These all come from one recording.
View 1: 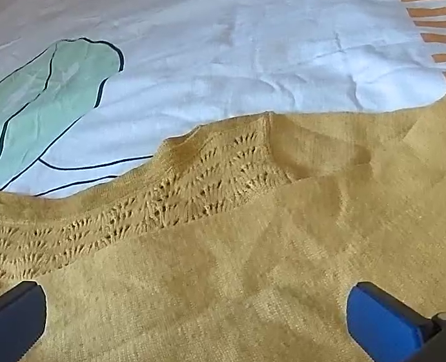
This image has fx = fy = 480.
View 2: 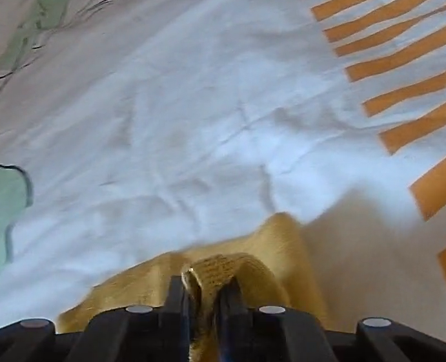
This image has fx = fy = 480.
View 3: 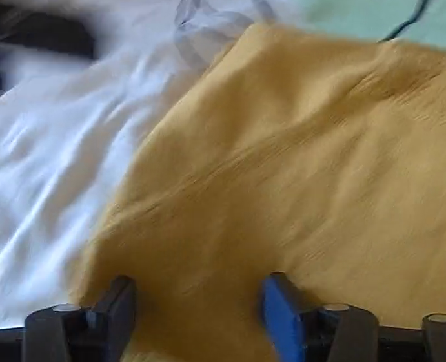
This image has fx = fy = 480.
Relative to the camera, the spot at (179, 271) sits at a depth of 0.145 m.
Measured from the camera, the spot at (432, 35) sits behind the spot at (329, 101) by 0.062 m.
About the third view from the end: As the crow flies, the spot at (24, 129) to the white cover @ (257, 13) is 0.243 m.
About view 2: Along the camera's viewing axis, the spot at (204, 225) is 0.239 m out.
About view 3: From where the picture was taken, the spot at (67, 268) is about 0.198 m away.
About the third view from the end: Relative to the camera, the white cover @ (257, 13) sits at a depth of 0.425 m.
